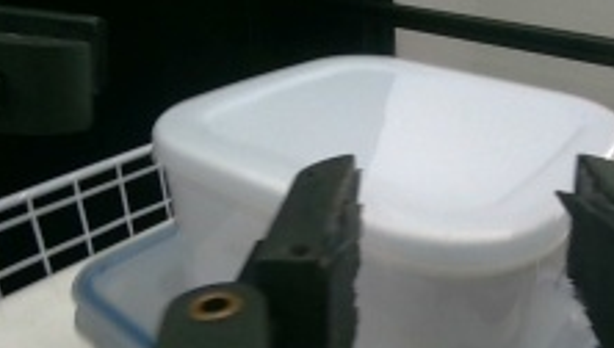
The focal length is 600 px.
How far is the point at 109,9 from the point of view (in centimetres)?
122.4

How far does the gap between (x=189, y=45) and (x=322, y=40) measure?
0.956ft

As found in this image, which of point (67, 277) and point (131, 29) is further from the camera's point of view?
point (131, 29)

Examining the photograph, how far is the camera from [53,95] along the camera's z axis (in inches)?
6.51

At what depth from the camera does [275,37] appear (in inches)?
57.89

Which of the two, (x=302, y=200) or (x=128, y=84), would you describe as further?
(x=128, y=84)

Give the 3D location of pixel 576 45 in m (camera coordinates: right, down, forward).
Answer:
(0.428, -0.206, 0.900)

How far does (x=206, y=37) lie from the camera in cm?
138.8

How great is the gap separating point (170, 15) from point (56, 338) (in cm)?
109.7

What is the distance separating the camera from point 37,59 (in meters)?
0.162

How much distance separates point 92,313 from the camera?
220mm

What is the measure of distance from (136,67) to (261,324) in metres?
1.302

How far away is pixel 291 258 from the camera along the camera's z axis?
7.5cm

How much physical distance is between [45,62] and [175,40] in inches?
48.11

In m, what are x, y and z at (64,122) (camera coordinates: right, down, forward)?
(-0.061, -0.013, 0.169)

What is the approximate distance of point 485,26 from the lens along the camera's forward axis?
1.019m

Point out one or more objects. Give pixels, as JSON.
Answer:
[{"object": "white lidded tub", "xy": [394, 156]}, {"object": "white wire basket", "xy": [6, 241]}]
